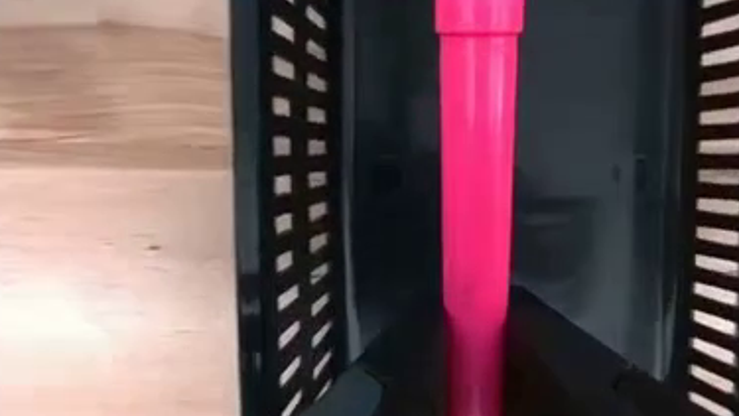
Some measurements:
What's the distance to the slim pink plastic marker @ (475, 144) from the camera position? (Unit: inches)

3.2

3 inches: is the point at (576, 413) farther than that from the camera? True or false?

false

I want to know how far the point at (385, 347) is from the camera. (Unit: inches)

3.2

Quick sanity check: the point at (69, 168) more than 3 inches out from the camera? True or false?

true

